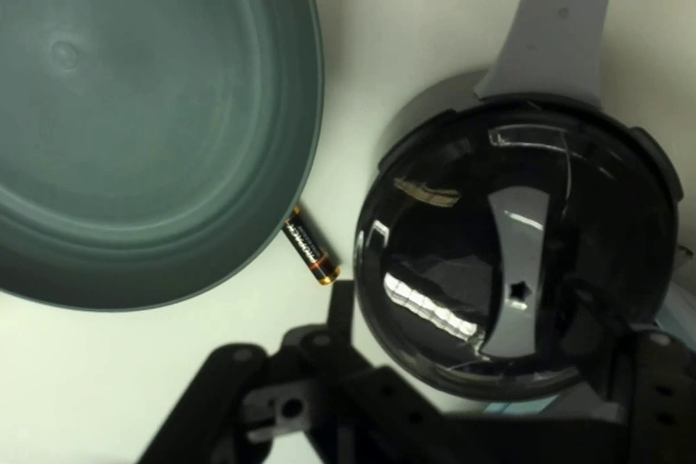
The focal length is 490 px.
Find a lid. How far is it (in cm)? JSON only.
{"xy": [518, 201], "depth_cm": 15.8}
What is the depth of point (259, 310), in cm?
29.9
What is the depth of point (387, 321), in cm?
18.1
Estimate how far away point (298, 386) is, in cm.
11.5
